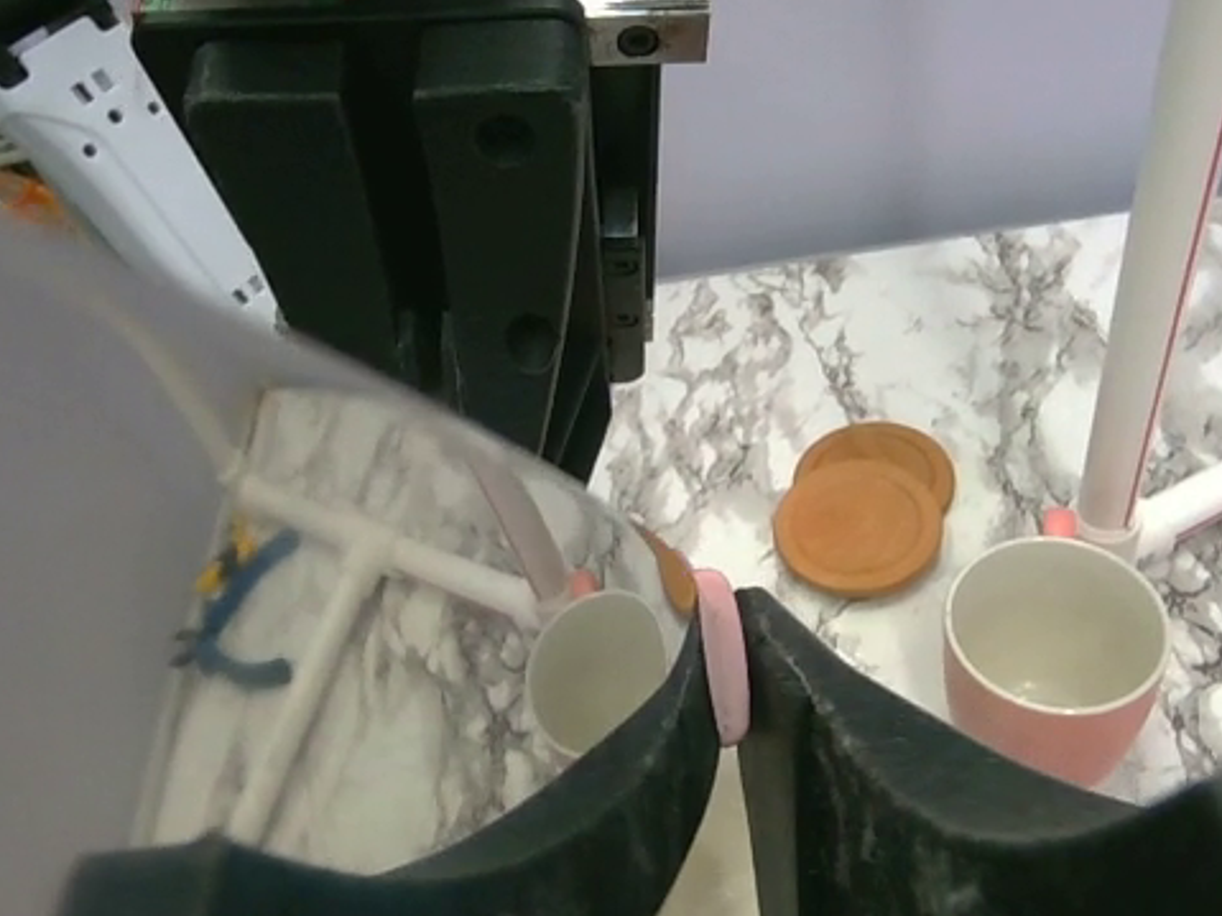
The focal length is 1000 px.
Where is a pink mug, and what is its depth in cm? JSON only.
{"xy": [1052, 659], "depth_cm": 45.1}
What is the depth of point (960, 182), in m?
0.73
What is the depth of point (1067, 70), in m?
0.66
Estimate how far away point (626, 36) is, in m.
0.14
